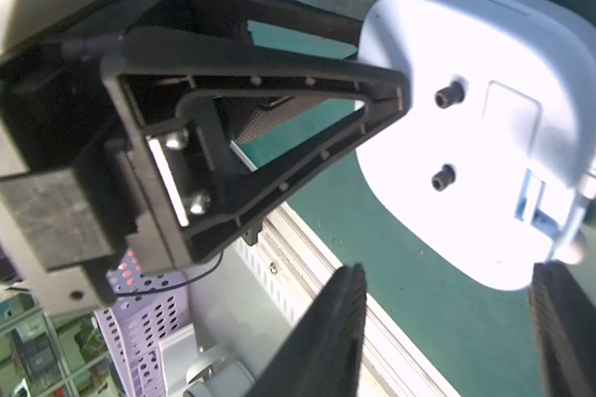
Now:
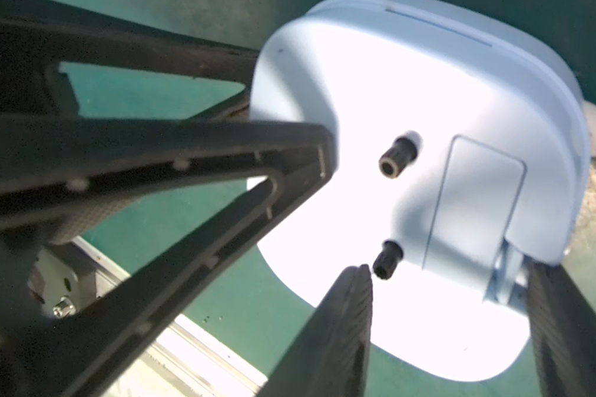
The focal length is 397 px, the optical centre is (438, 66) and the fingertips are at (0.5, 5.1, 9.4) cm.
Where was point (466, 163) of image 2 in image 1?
[498, 103]
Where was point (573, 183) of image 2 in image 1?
[581, 126]
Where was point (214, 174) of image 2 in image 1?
[328, 92]
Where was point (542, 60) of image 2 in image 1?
[571, 30]
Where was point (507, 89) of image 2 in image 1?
[528, 45]
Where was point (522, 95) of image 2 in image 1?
[540, 51]
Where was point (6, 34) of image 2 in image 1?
[223, 0]
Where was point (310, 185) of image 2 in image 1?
[392, 115]
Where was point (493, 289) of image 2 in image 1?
[520, 210]
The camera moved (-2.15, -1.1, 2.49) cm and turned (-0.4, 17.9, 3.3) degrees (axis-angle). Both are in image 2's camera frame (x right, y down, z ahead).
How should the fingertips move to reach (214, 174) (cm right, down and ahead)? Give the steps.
Match in image 1: (328, 92)
Lens distortion: small
With the camera's turn undone = (328, 92) rotated by (0.4, -17.9, -3.3) degrees = (179, 104)
Disparity in y = 104 - 174 = -70 px
Pixels from centre = 104 - 66 = 38 px
Depth = (focal length * move down - pixels from centre * move ahead) / disparity = (397 * (-1.1) - 38 * 2.49) / (-70) = (-436.7 - 94.62) / (-70) = -531.32 / (-70) = 7.6 cm
Right of the camera = (x - centre x) * depth / focal length = (214 - 438) * 7.6 / 397 = -4.3 cm
Down from the camera = (y - centre y) * depth / focal length = (174 - 66) * 7.6 / 397 = 2.1 cm
From the fingertips = (right, down, depth) - fingertips = (-4.3, 2.1, 7.6) - (0.5, 5.1, 9.4) = (-4.8, -3.0, -1.8) cm
Between the fingers? no
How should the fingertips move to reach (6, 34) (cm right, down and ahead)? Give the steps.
Match in image 1: (223, 0)
Lens distortion: small, but non-square pixels can throw off triangulation
Estimated depth ≈ 9.4 cm
Right of the camera = (x - centre x) * depth / focal length = (6 - 438) * 9.4 / 397 = -10.2 cm
Down from the camera = (y - centre y) * depth / focal length = (34 - 66) * 9.4 / 397 = -0.8 cm
From the fingertips = (right, down, depth) - fingertips = (-10.2, -0.8, 9.4) - (0.5, 5.1, 9.4) = (-10.7, -5.9, 0.0) cm
Between the fingers? no
